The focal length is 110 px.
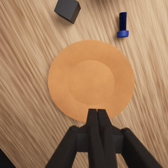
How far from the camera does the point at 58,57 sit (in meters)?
0.27

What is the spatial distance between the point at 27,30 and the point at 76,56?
0.13 metres

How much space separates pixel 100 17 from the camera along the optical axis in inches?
9.80

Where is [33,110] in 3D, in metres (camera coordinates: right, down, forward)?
(-0.146, 0.077, 0.337)

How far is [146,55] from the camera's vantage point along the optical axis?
0.859 feet

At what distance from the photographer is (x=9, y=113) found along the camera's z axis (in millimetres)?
347

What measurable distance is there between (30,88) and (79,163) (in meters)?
0.29

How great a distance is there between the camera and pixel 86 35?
0.26 metres

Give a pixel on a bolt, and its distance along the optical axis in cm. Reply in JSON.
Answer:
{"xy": [123, 26], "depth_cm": 23.2}

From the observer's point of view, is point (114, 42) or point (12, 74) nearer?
point (114, 42)

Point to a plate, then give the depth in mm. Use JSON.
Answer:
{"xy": [91, 79], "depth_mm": 288}

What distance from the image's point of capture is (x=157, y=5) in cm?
23.0

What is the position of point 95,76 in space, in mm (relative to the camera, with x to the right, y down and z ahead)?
(30, -19, 285)

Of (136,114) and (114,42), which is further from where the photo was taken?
(136,114)

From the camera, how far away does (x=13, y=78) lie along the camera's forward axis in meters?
0.31

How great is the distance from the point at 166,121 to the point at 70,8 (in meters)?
0.37

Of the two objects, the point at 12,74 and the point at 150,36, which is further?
the point at 12,74

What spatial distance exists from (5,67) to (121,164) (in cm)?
44.7

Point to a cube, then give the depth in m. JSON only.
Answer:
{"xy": [67, 10], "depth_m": 0.219}

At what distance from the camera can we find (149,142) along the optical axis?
33.2 cm
